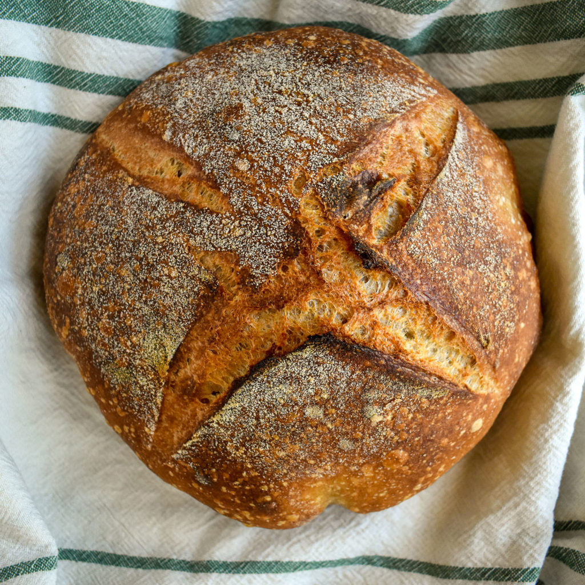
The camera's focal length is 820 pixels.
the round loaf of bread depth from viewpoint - 0.360 m
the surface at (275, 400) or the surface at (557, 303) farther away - the surface at (557, 303)
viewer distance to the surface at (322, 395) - 0.367 m
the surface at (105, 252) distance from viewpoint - 0.382 m
